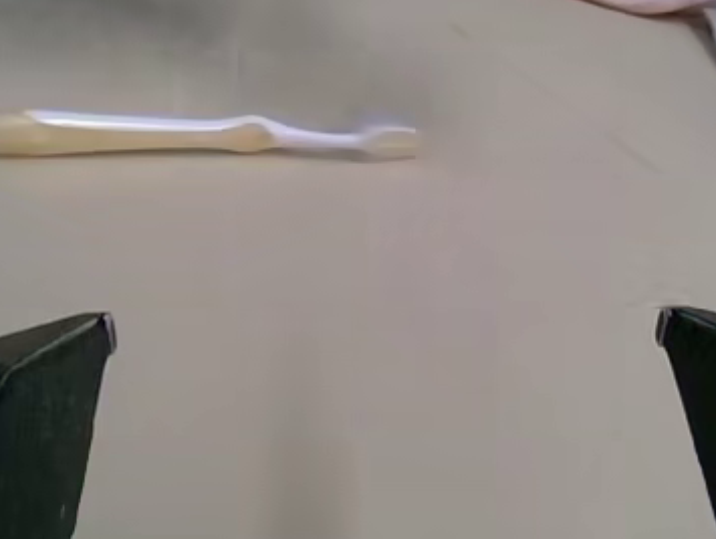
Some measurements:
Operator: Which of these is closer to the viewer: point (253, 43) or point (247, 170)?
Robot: Point (247, 170) is nearer the lens.
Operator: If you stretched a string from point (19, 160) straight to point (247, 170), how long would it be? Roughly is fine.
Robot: Best guess: 8 centimetres.
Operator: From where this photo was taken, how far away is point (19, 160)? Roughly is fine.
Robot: About 28 centimetres from the camera.
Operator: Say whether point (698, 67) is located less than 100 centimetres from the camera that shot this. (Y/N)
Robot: Y
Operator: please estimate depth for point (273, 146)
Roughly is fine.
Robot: 32 centimetres.
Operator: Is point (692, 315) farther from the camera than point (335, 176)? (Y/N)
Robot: N
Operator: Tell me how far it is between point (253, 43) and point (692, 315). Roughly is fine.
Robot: 36 centimetres
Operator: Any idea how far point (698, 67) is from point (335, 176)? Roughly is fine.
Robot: Just about 41 centimetres.
